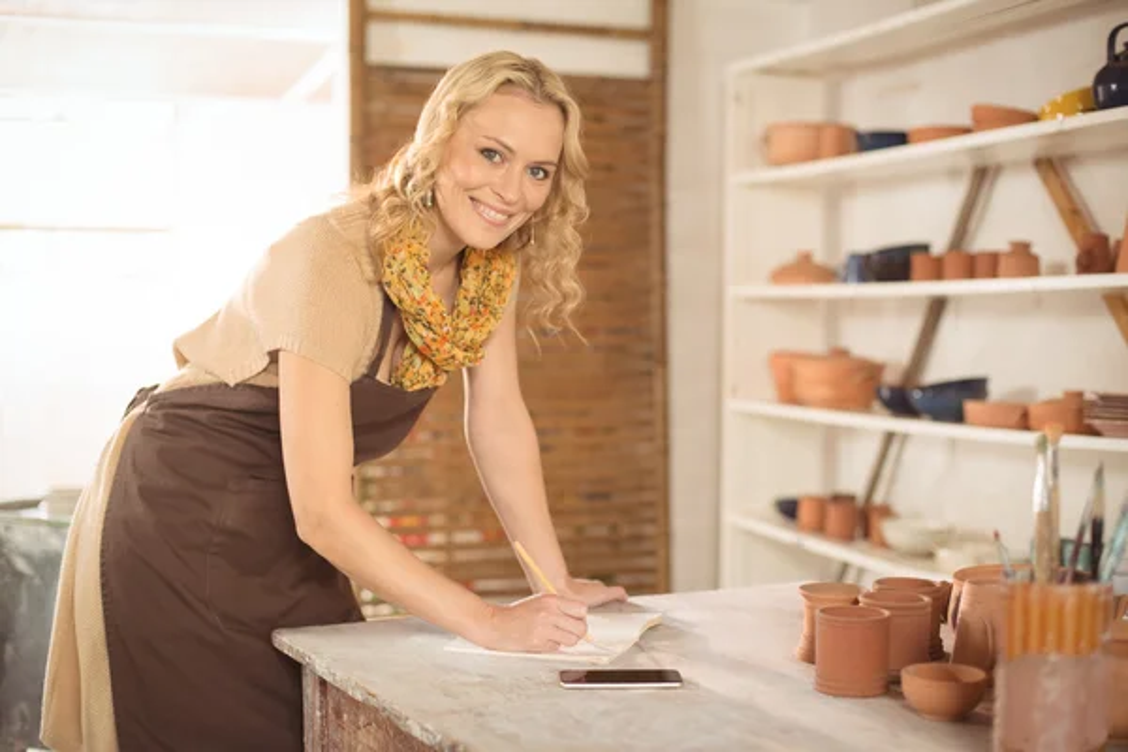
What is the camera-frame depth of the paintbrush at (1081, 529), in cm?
138.0
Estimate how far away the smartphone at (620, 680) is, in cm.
166.3
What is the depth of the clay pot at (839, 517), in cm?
437.1
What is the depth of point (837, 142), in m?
4.434
